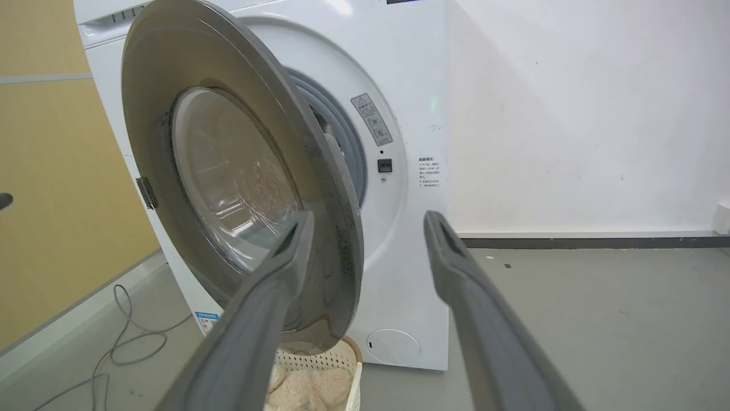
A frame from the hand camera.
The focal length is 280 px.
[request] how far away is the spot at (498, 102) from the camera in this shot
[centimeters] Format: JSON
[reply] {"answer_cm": 83.1}
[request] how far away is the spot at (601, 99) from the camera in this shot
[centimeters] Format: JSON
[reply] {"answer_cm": 77.3}
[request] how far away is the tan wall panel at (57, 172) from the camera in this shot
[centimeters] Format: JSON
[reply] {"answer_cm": 85.8}
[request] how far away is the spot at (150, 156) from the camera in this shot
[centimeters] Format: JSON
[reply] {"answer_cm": 49.3}
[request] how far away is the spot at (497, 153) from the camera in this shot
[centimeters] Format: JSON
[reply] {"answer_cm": 89.1}
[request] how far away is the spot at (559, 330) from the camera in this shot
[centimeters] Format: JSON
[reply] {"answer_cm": 68.7}
